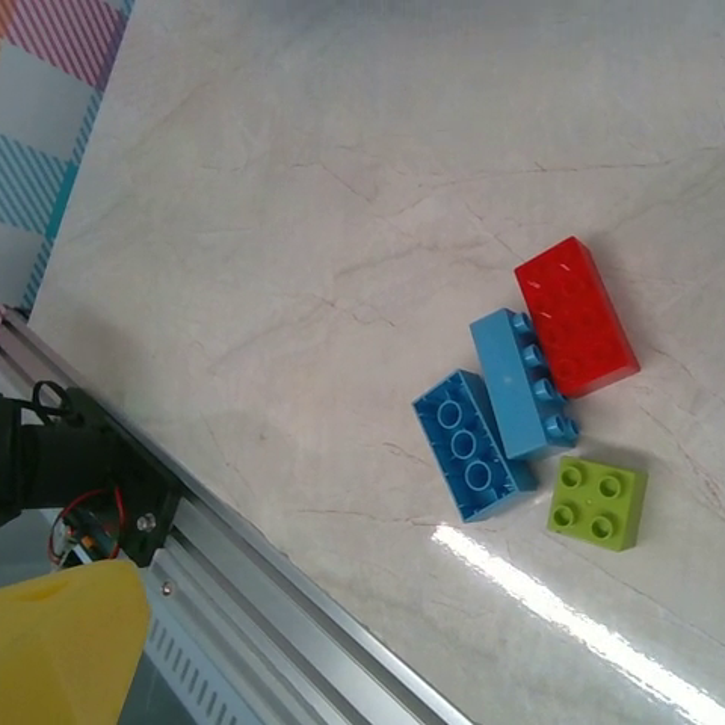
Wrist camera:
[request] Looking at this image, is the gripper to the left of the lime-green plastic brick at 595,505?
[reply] Yes.
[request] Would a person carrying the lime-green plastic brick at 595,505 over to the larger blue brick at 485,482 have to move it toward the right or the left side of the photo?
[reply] Left.
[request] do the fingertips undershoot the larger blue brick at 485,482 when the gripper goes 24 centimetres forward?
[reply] No.
